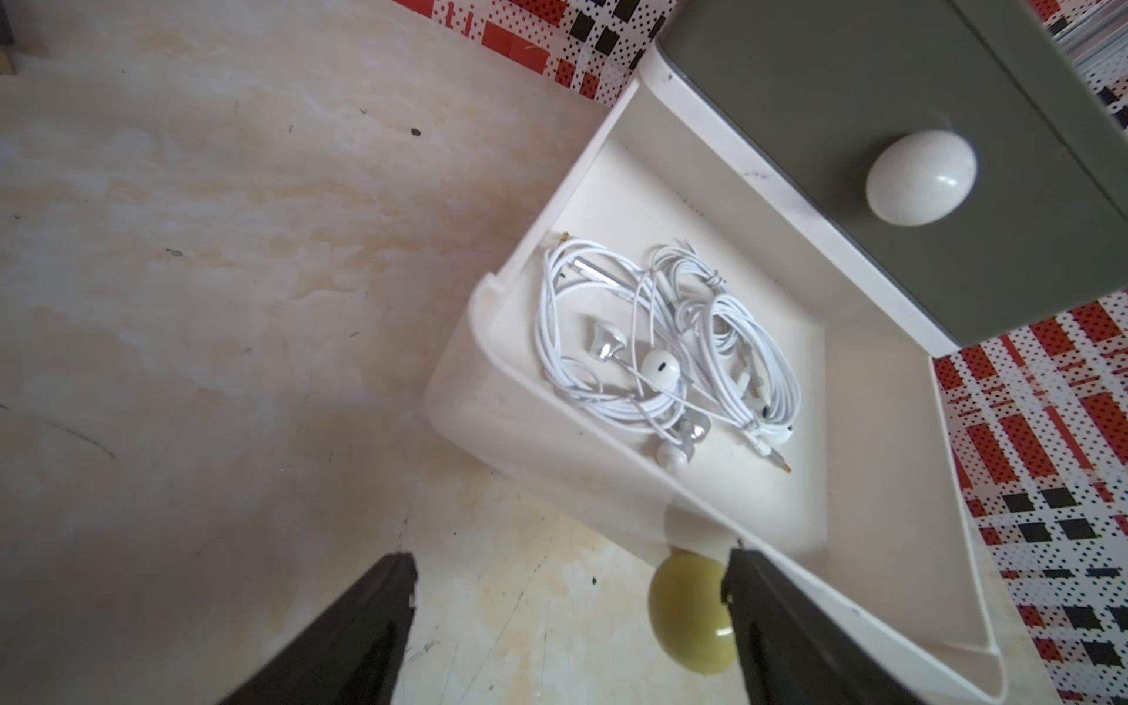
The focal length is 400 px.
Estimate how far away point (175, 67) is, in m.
0.208
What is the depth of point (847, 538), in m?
0.184
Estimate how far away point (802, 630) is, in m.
0.068
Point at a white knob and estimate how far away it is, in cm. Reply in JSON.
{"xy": [922, 174], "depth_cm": 12.9}
